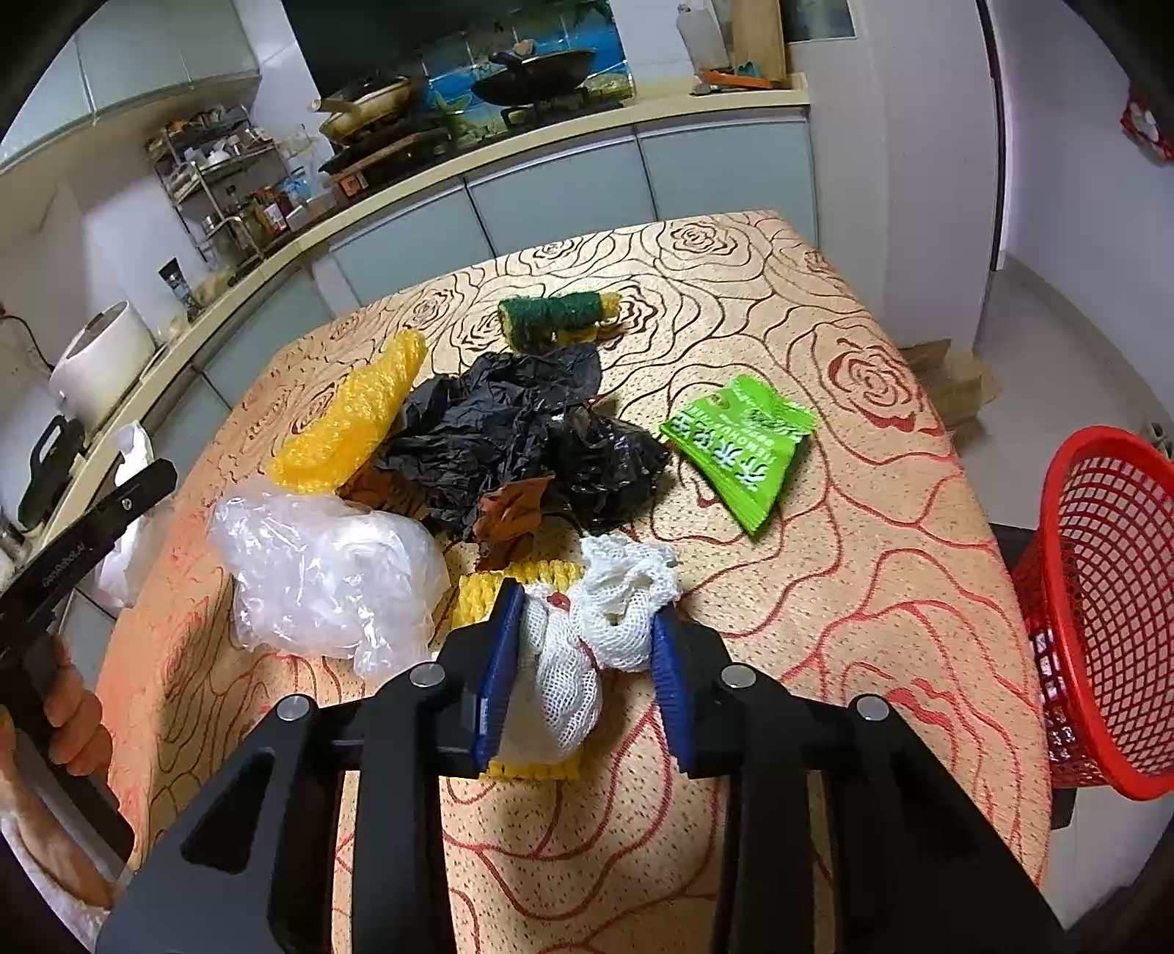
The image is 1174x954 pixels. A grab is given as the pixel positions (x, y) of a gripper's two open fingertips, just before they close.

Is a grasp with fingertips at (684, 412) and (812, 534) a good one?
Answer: Yes

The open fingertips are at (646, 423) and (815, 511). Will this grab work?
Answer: Yes

